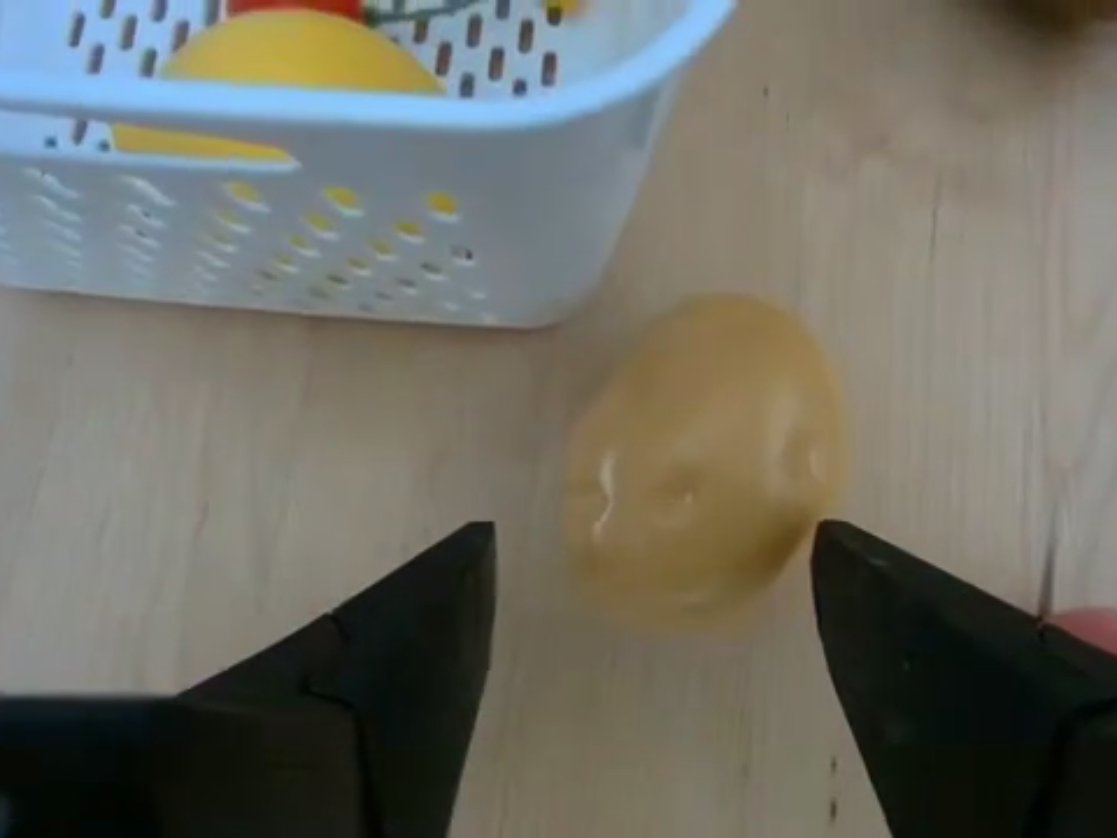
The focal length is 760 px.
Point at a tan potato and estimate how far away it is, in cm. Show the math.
Pixel: (706, 445)
Edge pixels: (600, 604), (804, 332)
Apparent span = √((804 - 600)² + (604 - 332)²) = 340 px
Actual span ≈ 5.4 cm
Depth = focal length × actual span / apparent span = 760 × 5.4 / 340 = 12.1 cm
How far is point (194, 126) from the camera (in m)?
0.064
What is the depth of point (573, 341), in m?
0.144
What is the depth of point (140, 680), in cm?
13.0
